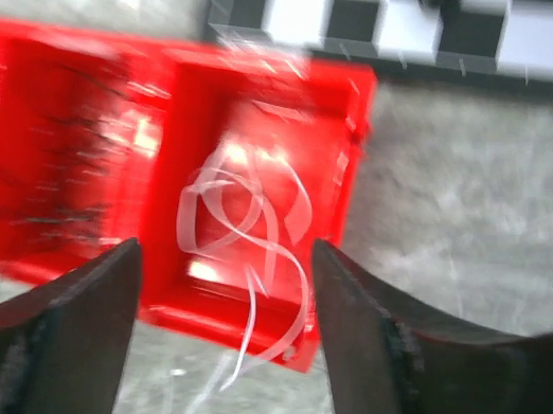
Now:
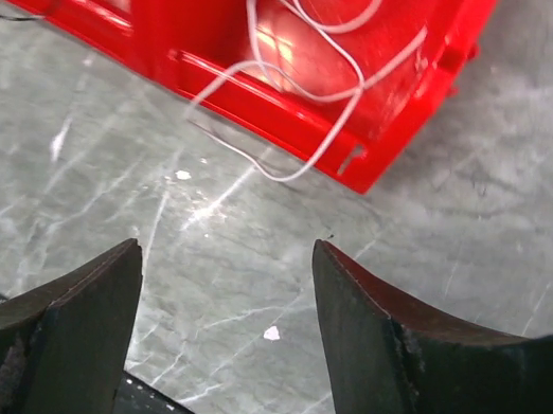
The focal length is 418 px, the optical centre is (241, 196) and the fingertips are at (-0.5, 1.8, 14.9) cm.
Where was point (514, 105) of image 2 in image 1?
[395, 272]
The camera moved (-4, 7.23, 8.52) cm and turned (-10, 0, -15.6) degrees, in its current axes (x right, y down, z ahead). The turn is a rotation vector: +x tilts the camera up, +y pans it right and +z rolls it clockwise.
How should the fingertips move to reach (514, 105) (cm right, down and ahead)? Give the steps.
Same point in image 1: (395, 272)
Lens distortion: small
Corrected for the turn = (395, 272) rotated by (10, 0, 15.6) degrees = (376, 237)
Parallax in x = 376 - 514 = -138 px
Pixels from centre = 376 - 241 = 135 px
Depth = (focal length · move right - pixels from centre · move ahead) / parallax = (418 · (-4) - 135 · 8.52) / (-138) = (-1672 - 1150.2) / (-138) = -2822.2 / (-138) = 20.5 cm
Right of the camera ≈ 13.6 cm
Down from the camera ≈ -4.5 cm
Offset = (right, down, depth) - fingertips = (13.6, -4.5, 20.5) - (-0.5, 1.8, 14.9) = (14.1, -6.3, 5.6) cm
Would the fingertips close on that exact spot? no
